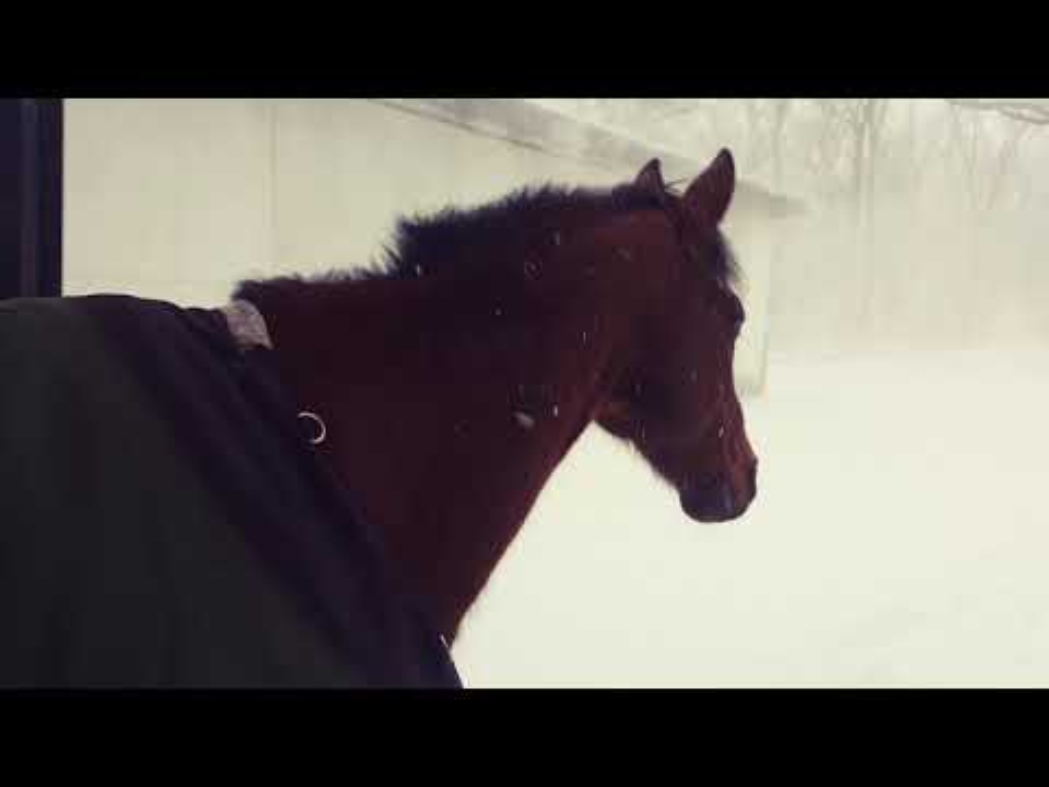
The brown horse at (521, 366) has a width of 0.45 m.
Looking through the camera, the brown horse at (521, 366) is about 1.76 m away.
